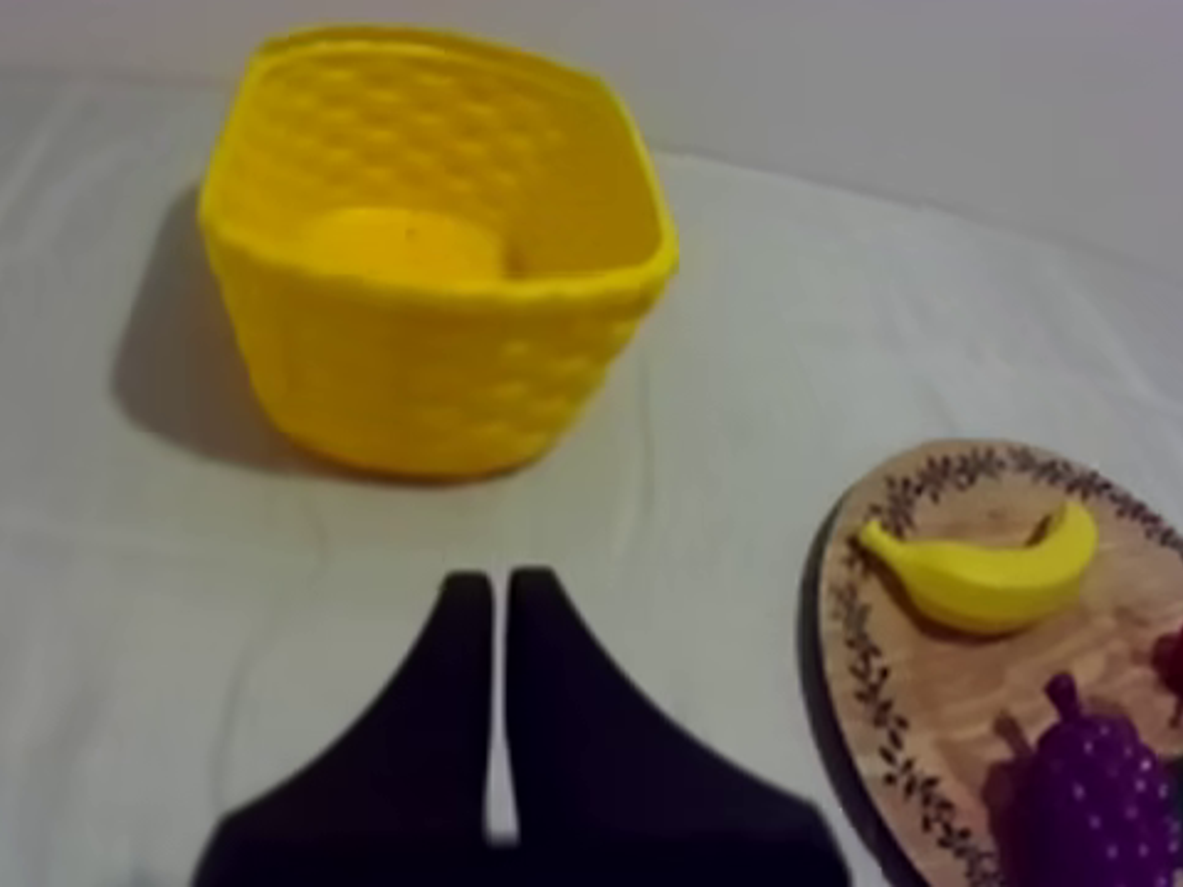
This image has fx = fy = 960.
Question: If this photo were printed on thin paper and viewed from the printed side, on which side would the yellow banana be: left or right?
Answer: right

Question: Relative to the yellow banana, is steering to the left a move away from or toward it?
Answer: away from

